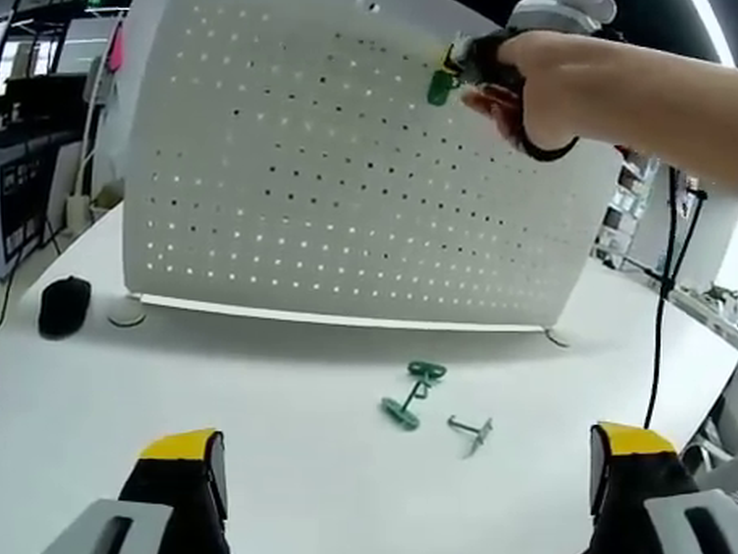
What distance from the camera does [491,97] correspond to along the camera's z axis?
24.3cm

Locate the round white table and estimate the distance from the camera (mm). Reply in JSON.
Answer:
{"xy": [289, 520], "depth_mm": 189}

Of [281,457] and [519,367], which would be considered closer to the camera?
[281,457]

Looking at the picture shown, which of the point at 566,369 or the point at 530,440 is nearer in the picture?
the point at 530,440

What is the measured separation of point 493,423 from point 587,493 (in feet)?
0.443

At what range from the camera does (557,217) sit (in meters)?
0.476

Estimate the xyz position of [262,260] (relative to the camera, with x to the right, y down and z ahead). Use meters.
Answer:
(-0.123, -0.018, 0.380)

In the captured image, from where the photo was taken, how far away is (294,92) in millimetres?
307

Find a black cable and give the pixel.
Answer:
(662,294)

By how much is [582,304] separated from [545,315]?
1.189ft

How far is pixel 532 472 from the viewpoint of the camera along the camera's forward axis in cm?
26.8

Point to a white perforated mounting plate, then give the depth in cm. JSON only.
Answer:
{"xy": [322, 165], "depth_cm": 35.1}

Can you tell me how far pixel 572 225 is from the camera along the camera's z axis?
19.41 inches

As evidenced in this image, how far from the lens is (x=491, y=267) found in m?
0.480

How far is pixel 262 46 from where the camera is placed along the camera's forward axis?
27.4 centimetres

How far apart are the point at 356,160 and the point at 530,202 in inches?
10.39

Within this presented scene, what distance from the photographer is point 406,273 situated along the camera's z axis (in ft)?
1.453

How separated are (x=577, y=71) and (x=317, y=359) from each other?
1.151ft

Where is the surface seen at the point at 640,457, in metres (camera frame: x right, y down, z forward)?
(0.077, 0.054, 0.065)

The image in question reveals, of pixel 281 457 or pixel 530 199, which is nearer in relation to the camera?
pixel 281 457

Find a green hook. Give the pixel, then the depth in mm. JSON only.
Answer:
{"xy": [441, 86], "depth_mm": 337}

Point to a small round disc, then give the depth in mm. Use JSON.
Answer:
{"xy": [128, 314], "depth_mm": 325}

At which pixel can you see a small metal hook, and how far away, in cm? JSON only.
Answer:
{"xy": [478, 433], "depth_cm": 30.0}
